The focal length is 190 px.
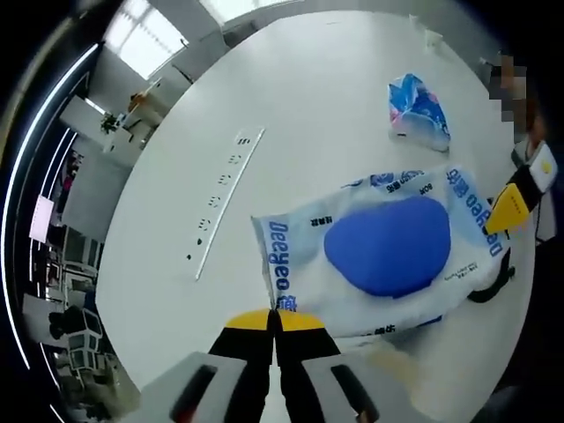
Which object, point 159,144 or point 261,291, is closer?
point 261,291

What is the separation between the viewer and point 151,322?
28.6 cm

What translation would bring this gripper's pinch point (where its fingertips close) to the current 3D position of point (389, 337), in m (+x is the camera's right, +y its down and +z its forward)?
(0.122, 0.073, 0.024)

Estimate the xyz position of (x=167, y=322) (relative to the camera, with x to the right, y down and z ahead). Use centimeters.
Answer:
(-20.8, 18.3, 26.8)

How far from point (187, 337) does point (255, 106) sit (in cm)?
47.8

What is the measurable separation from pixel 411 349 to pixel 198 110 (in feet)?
2.36

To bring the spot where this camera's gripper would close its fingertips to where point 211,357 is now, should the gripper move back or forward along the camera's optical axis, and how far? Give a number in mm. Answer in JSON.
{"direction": "back", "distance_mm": 68}

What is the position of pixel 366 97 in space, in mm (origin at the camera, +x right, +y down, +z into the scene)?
(159, -232, 256)

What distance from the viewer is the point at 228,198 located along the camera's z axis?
0.29 meters

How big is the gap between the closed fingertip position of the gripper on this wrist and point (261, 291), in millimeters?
108

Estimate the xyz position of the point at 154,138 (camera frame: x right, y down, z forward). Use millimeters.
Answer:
(-492, -337, 560)

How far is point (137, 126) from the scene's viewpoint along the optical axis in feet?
10.01

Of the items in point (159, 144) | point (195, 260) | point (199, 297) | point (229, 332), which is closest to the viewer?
point (229, 332)

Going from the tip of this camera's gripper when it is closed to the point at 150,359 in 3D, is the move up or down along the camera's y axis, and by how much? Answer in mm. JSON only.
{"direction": "down", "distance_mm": 257}

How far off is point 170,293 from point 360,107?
18.65 inches

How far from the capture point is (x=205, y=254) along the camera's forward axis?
0.904ft

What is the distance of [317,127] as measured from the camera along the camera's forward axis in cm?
27.1

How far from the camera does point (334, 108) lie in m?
0.27

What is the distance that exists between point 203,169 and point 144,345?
0.43m

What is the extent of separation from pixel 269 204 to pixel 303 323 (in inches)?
7.55

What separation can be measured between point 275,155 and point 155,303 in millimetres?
365

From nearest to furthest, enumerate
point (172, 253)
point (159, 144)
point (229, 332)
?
1. point (229, 332)
2. point (172, 253)
3. point (159, 144)

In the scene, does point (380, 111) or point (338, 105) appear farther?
point (338, 105)

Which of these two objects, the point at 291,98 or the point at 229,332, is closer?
the point at 229,332

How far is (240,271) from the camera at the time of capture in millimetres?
244

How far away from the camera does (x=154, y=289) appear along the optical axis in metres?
0.30

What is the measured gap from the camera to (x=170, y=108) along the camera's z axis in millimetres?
2194
